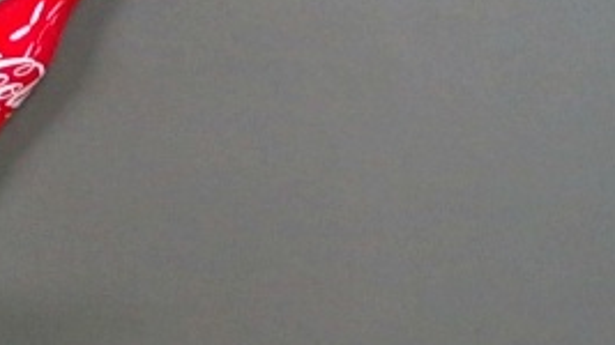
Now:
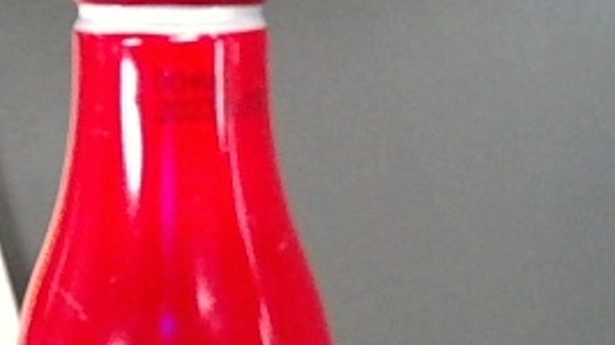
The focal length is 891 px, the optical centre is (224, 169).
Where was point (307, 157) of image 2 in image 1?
out of view
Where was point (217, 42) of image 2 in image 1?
moved
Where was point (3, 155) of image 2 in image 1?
out of view
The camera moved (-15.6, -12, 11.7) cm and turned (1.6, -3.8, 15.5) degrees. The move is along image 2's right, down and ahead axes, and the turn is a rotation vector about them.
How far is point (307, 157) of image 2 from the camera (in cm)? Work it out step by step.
Same point in image 1: out of view, so can't triangulate
Depth: about 44.3 cm
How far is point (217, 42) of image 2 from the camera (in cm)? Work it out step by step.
Same point in image 1: it moved, so can't triangulate
Depth: about 11.0 cm
